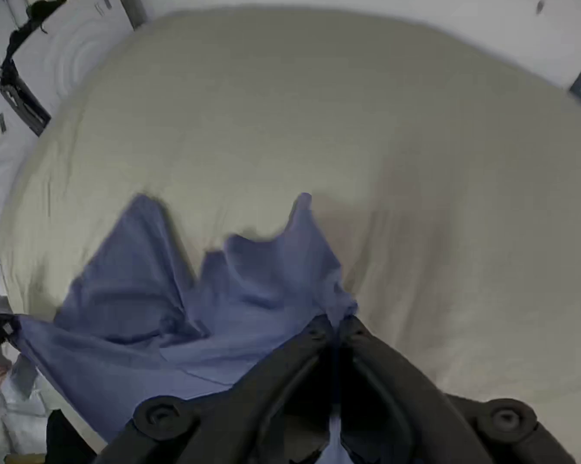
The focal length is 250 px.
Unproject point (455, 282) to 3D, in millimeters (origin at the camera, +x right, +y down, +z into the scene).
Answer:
(178, 60, 226)

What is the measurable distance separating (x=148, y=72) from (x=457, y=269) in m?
0.781

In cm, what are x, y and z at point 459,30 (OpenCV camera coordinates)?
(44.7, -57.1, 41.0)

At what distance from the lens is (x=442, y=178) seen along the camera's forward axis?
269 mm

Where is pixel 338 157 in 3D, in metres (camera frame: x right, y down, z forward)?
(0.060, -0.096, 0.303)

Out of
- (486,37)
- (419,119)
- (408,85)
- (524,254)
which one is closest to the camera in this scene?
(524,254)

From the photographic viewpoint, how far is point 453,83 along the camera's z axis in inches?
13.22

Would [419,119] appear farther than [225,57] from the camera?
No

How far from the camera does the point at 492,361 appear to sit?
186 mm

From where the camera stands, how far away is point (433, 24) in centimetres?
44.0

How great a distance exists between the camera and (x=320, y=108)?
34.0cm

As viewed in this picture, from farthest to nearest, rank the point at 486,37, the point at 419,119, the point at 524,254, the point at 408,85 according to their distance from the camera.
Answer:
the point at 486,37, the point at 408,85, the point at 419,119, the point at 524,254

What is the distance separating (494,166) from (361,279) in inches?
10.26

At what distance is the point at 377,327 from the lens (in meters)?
0.230

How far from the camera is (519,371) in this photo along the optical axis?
0.558 feet

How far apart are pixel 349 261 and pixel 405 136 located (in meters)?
0.198

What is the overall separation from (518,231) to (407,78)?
32.6cm

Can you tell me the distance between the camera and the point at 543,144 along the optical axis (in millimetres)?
257

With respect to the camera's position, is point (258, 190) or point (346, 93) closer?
point (258, 190)

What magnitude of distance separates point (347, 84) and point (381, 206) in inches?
9.31

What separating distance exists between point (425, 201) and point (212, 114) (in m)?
0.354

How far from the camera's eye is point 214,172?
0.326m

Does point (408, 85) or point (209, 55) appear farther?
point (209, 55)
